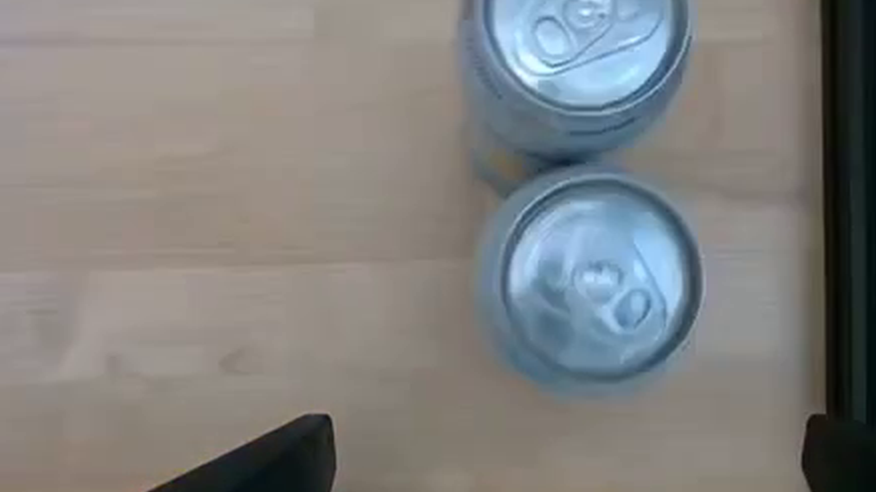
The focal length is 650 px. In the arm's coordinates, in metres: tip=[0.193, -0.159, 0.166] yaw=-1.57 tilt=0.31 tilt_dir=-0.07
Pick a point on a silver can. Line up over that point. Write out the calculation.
Silver can: at (589, 293)
Going straight down, the gripper lands at: (541, 379)
Offset right in the image ≈ 0.012 m
Offset up in the image ≈ 0.023 m
Image right, in the arm's axes = (cos(yaw), sin(yaw)) = (cos(-1.57), sin(-1.57)) = (0.001, -1.000)
Image up, in the arm's axes = (-sin(yaw), cos(yaw)) = (1.000, 0.001)
Move = offset right * image right + offset up * image up = 0.012 * (0.001, -1.000) + 0.023 * (1.000, 0.001) = (0.023, -0.012) m
New position = tip + move = (0.193, -0.159) + (0.023, -0.012) = (0.216, -0.171) m
Distance to move = sqrt(0.023^2 + (-0.012)^2) = 0.026 m
Lined up before moving (within 0.02 m)? 0.026 >= 0.02, so no
